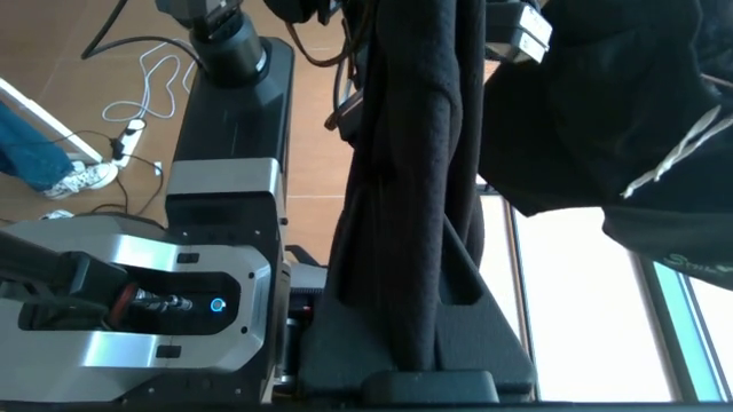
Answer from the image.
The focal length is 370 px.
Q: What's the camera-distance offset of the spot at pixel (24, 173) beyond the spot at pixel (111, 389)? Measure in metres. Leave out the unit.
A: 1.03
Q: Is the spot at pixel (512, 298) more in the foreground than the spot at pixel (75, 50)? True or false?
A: True
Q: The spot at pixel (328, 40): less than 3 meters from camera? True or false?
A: True
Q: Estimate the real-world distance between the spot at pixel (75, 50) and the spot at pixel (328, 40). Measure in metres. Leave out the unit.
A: 1.33
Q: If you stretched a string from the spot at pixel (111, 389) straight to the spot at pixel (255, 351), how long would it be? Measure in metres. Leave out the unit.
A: 0.15
